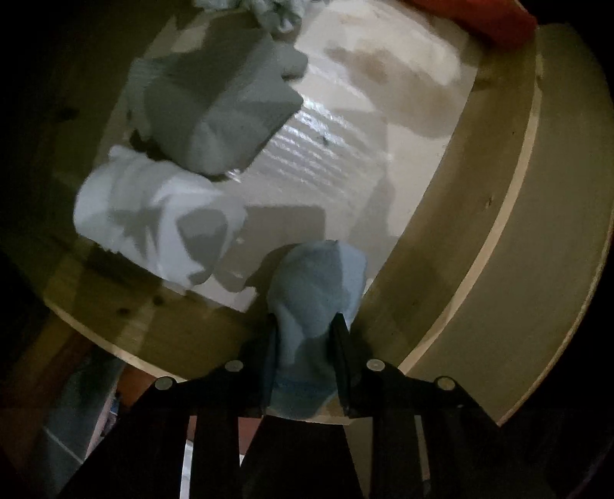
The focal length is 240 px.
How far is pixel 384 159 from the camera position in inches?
4.54

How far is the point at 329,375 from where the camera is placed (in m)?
0.105

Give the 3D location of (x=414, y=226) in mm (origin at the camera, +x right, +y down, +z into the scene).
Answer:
(69, -22, 137)

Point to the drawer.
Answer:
(479, 245)

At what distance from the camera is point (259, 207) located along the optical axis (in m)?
0.119

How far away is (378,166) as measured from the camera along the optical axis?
0.117 meters

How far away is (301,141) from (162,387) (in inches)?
4.85

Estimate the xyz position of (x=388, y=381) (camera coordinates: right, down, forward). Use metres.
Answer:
(0.029, 0.041, 0.070)

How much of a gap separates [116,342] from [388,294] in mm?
171

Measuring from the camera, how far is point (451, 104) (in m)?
0.104

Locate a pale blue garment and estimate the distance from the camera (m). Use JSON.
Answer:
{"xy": [316, 284], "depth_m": 0.116}

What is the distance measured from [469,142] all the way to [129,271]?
246mm

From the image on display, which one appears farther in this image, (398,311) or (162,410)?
(398,311)

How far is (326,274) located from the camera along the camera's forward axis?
11.8 centimetres

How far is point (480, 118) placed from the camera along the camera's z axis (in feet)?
0.331

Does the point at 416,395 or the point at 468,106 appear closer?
the point at 416,395

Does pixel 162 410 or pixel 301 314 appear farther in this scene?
pixel 301 314

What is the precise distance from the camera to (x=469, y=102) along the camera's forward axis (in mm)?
106

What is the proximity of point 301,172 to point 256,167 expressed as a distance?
2.3 centimetres
